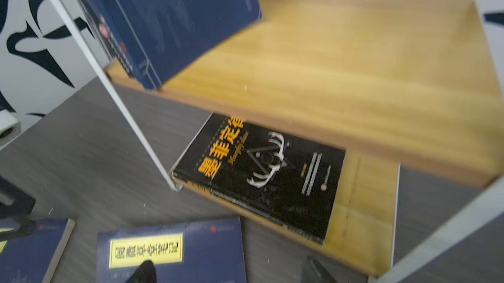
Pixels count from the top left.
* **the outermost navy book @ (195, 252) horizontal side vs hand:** left
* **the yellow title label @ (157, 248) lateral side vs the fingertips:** left
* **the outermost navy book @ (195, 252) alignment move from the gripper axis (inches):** left: 1.6, down: 6.5
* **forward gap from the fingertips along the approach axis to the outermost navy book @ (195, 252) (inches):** 5.3
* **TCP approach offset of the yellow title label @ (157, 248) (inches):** 5.6
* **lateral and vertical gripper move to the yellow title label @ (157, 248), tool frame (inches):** left: 3.6, down: 6.5
